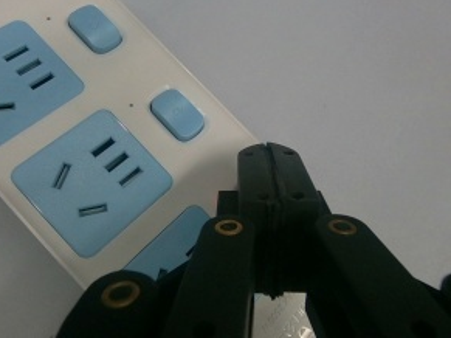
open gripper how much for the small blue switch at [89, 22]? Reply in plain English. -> Width-wise, the small blue switch at [89, 22] comes in at 1.2 cm.
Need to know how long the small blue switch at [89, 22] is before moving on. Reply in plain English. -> The length of the small blue switch at [89, 22] is about 1.9 cm.
